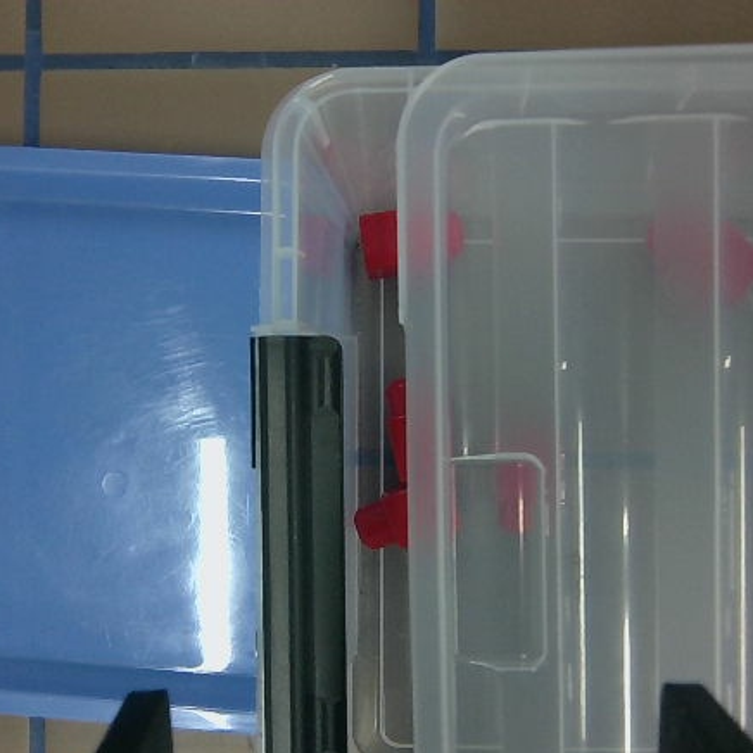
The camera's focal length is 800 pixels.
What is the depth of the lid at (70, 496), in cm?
47.0
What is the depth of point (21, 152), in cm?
46.6
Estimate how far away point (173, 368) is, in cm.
48.8
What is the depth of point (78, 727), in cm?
49.8
